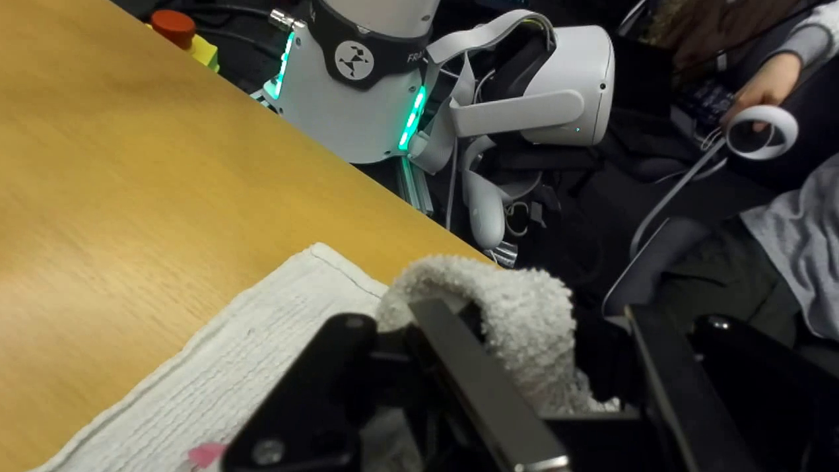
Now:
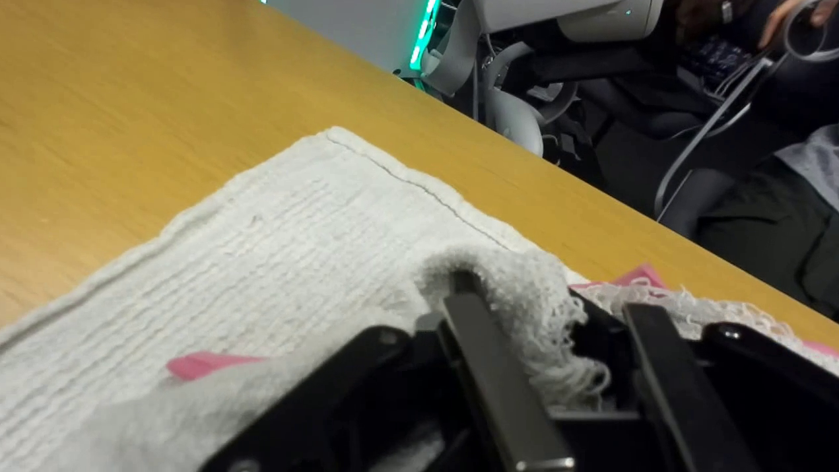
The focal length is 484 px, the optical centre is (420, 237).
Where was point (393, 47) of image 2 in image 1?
[383, 133]
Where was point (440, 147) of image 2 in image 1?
[402, 255]
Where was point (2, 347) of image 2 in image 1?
[83, 438]
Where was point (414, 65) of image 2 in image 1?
[402, 146]
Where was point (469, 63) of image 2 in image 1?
[448, 151]
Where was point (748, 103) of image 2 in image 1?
[725, 157]
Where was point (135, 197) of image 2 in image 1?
[167, 316]
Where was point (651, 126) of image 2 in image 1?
[637, 170]
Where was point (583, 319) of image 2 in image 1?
on the gripper
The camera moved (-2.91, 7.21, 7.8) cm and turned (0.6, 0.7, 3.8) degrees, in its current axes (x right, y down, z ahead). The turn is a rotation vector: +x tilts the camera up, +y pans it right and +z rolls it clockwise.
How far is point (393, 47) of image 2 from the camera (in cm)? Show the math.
Same point in image 1: (383, 133)
Lens distortion: small
Without the rotation = (383, 133) rotated by (-0.6, -0.7, -3.8) degrees = (370, 141)
Shift in y = 141 − 47 = 94 px
Pixels from centre = 141 − 237 = -96 px
Depth = (focal length × move down − pixels from centre × move ahead) / shift = (484 × 7.21 − (-96) × 7.8) / 94 = (3489.64 − (-748.8)) / 94 = 4238.44 / 94 = 45.1 cm
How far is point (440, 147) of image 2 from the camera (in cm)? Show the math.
Same point in image 1: (402, 255)
Lens distortion: small
Without the rotation = (402, 255) rotated by (-0.6, -0.7, -3.8) degrees = (397, 261)
Shift in y = 261 − 147 = 114 px
Pixels from centre = 261 − 237 = 24 px
Depth = (focal length × move down − pixels from centre × move ahead) / shift = (484 × 7.21 − 24 × 7.8) / 114 = (3489.64 − 187.2) / 114 = 3302.44 / 114 = 29.0 cm
